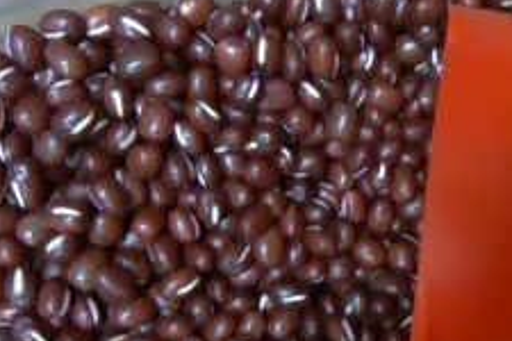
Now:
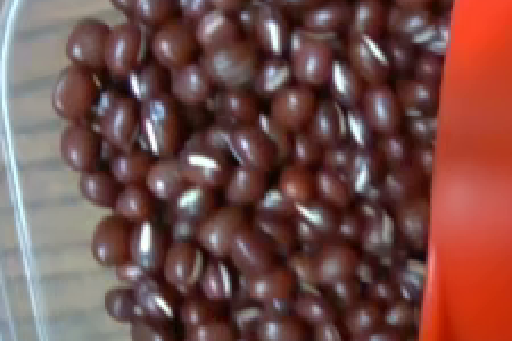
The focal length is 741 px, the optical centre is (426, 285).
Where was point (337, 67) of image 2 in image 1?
[178, 125]
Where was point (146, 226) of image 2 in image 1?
[18, 271]
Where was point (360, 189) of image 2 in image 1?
[214, 223]
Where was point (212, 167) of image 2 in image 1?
[75, 215]
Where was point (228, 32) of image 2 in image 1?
[78, 101]
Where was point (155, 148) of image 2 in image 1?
[22, 203]
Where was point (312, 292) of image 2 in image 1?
[171, 314]
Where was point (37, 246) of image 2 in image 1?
out of view
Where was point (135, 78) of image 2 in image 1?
out of view
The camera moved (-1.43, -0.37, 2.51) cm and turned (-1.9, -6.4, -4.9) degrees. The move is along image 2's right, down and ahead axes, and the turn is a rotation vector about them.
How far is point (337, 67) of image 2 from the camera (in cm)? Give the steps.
In image 1: (178, 125)
Lens distortion: small
Without the rotation = (178, 125) rotated by (1.9, 6.4, 4.9) degrees = (280, 87)
Parallax in x = 280 - 337 = -57 px
Pixels from centre = 280 - 426 = -146 px
Depth = (focal length · move right - pixels from centre · move ahead) / parallax = (741 · (-1.43) - (-146) · 2.51) / (-57) = (-1059.63 - (-366.46)) / (-57) = -693.17 / (-57) = 12.2 cm
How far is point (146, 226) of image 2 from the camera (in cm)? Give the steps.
In image 1: (18, 271)
Lens distortion: small
Without the rotation = (18, 271) rotated by (1.9, 6.4, 4.9) degrees = (123, 218)
Parallax in x = 123 - 146 = -23 px
Pixels from centre = 123 - 426 = -303 px
Depth = (focal length · move right - pixels from centre · move ahead) / parallax = (741 · (-1.43) - (-303) · 2.51) / (-23) = (-1059.63 - (-760.53)) / (-23) = -299.1 / (-23) = 13.0 cm
